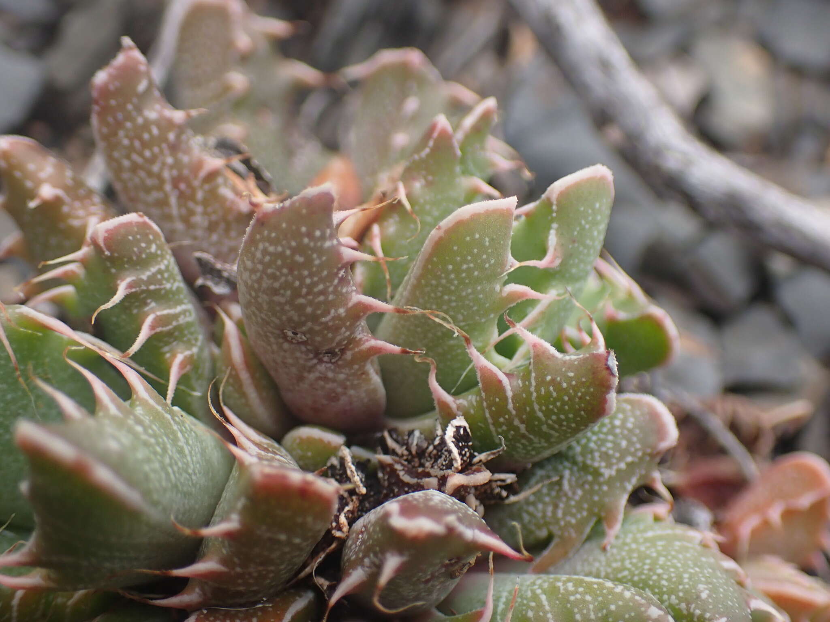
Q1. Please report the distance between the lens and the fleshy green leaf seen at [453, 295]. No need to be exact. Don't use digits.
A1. ninety-one millimetres

